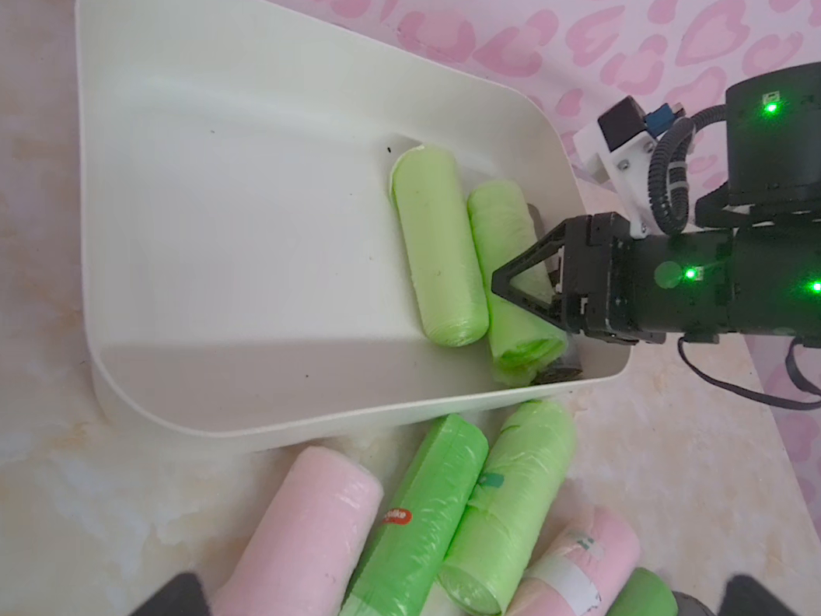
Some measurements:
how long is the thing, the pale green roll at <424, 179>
I'd guess 6 inches.
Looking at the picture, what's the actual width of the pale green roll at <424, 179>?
Around 2 inches across.
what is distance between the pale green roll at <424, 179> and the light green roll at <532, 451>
Best guess: 8 inches.
